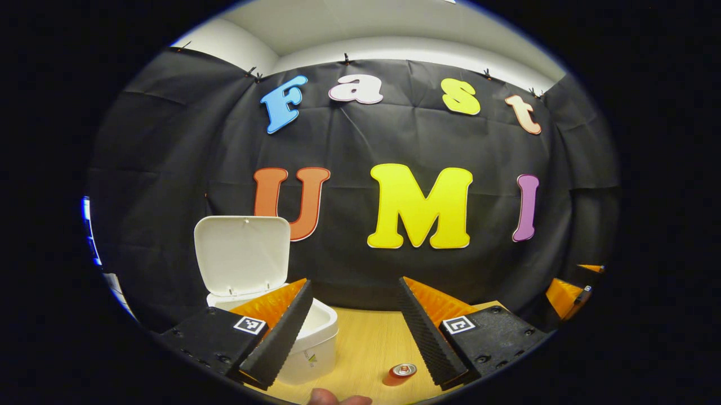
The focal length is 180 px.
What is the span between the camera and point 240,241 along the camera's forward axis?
27.5 cm

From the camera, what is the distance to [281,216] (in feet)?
1.973

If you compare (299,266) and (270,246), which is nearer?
(270,246)

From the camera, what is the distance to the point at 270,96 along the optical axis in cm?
64.9

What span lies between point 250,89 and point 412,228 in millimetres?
1154

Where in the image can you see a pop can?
[401,373]

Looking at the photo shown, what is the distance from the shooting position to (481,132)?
1.700ft

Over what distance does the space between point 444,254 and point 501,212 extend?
0.894 ft

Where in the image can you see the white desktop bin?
[318, 337]

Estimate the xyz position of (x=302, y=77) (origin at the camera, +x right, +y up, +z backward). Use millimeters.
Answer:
(-282, 738, -640)

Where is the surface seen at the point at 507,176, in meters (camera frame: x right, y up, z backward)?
(0.546, 0.131, -0.491)

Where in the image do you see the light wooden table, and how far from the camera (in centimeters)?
(366, 342), 41.5 centimeters

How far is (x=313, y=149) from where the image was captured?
60.9 centimetres

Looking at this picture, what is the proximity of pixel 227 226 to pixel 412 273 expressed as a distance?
1.763 feet

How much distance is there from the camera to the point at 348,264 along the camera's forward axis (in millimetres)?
565

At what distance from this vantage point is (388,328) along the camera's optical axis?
0.494 meters

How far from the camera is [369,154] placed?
581 millimetres

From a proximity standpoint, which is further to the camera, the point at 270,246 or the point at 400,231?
the point at 400,231

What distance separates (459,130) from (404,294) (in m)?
0.690
